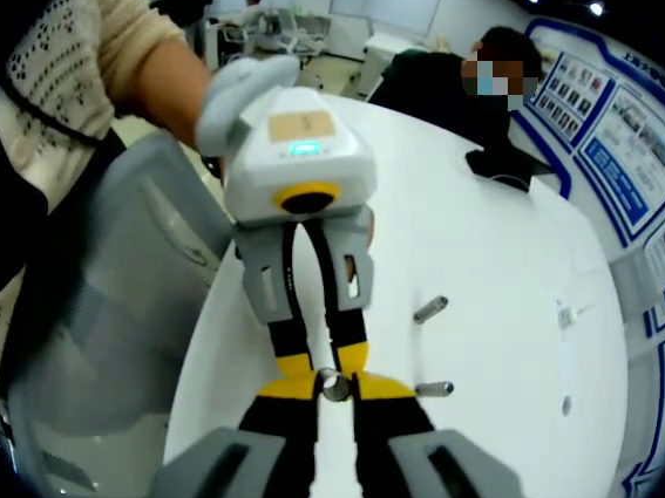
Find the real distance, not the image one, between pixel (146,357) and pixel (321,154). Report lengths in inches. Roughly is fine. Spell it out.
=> Eleven inches.
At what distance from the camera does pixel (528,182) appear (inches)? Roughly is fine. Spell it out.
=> Twenty inches.
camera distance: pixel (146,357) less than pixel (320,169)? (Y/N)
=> N.
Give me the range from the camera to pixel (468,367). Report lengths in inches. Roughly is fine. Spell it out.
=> Ten inches.
